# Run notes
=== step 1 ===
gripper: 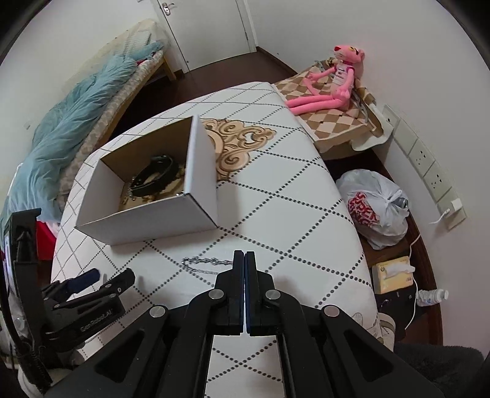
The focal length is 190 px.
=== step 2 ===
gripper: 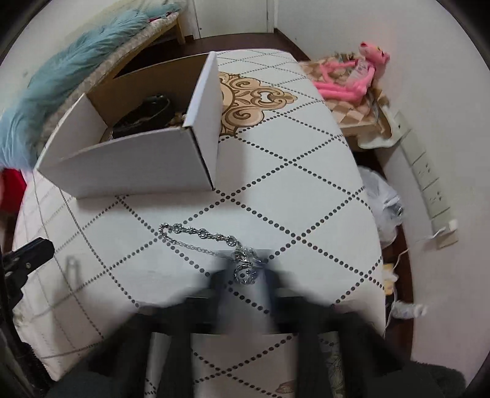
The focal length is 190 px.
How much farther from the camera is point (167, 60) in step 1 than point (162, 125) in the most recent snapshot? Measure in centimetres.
138.1 centimeters
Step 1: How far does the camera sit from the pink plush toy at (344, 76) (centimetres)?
Approx. 47.4 centimeters
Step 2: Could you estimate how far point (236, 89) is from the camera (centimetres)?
Approx. 21.1 centimeters
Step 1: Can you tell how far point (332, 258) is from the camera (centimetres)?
Approx. 15.8 centimeters
